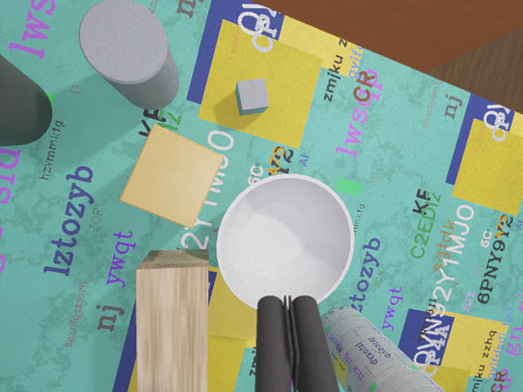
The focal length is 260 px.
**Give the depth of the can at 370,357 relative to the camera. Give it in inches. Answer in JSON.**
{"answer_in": 7.3}

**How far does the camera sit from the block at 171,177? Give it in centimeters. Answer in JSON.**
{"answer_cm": 15.6}

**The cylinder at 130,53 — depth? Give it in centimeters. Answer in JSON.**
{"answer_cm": 14.5}

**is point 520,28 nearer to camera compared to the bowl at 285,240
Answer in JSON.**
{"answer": false}

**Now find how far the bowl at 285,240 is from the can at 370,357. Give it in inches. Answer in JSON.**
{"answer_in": 4.1}

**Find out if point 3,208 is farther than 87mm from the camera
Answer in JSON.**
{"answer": true}

